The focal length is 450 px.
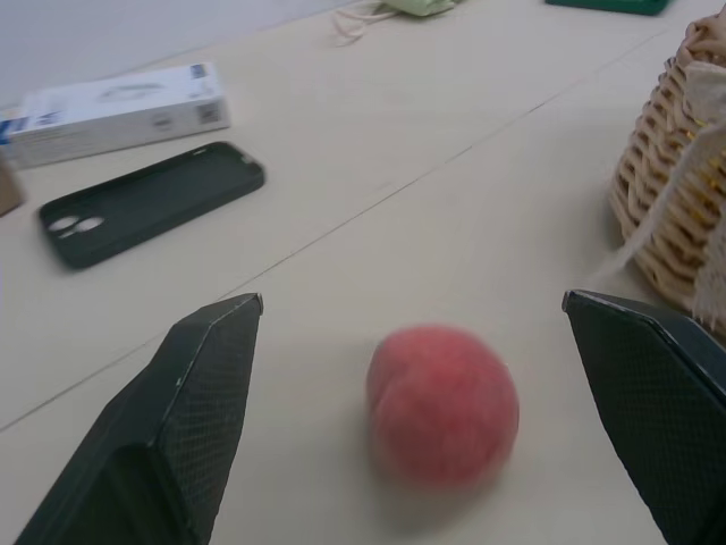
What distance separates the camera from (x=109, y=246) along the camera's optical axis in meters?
0.276

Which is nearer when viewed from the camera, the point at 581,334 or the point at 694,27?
the point at 581,334

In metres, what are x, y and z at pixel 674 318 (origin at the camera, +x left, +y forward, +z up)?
(-0.051, 0.072, -0.007)

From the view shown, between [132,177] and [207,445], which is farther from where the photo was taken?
[132,177]

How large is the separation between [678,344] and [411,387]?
93 mm

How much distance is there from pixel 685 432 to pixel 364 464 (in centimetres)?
13.2

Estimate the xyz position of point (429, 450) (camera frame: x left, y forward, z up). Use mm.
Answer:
(-23, 152, -60)

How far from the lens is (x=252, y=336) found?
3.66 inches

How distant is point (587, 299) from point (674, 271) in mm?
155

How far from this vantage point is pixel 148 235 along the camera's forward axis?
287 mm

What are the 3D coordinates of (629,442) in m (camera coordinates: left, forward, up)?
(-0.046, 0.077, -0.029)

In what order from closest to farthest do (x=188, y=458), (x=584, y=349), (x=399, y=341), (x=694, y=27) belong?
(x=188, y=458) → (x=584, y=349) → (x=399, y=341) → (x=694, y=27)

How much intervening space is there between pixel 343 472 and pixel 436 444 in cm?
4.4

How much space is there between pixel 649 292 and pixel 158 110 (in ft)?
1.274

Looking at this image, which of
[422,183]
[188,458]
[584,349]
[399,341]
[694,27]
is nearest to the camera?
[188,458]

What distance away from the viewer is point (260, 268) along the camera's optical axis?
0.881ft

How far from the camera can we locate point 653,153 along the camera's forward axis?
0.732 feet

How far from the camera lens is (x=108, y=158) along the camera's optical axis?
366 mm

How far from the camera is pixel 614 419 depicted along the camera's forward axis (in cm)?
8.2

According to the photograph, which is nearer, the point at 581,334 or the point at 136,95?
the point at 581,334

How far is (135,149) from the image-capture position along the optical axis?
37.5 cm

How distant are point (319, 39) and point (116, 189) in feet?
1.128

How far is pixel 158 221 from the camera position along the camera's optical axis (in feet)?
0.957
